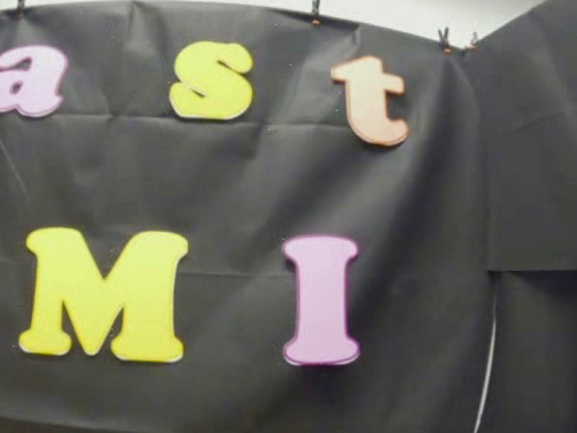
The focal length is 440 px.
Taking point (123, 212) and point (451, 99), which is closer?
point (123, 212)

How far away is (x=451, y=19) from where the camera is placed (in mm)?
1322

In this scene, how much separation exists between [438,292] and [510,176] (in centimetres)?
38.8

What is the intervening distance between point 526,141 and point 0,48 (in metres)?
1.363

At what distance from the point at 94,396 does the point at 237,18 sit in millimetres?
1121

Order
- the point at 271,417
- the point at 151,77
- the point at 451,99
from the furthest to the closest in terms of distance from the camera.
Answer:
the point at 451,99, the point at 151,77, the point at 271,417

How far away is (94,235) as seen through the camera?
84.2 centimetres

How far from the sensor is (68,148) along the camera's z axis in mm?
871

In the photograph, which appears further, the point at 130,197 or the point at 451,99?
the point at 451,99

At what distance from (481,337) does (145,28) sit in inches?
47.54

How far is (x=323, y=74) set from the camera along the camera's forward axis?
1.080 m

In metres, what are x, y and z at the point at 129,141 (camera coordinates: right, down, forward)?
(-0.343, -0.200, 0.909)

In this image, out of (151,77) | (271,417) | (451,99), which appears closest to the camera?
(271,417)

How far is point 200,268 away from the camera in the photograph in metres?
0.874

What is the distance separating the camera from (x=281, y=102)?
102.5 centimetres

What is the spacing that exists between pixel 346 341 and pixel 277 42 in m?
0.860

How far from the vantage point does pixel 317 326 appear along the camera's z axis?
88.1 cm

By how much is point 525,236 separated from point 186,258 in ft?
2.555

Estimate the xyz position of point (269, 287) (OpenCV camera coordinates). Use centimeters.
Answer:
(-3.7, 16.6, 88.9)

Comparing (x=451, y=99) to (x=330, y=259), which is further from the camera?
(x=451, y=99)

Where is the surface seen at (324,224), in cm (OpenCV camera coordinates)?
(8.0, 1.8, 95.5)

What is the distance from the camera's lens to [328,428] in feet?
2.733

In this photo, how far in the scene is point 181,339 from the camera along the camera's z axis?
0.823 m
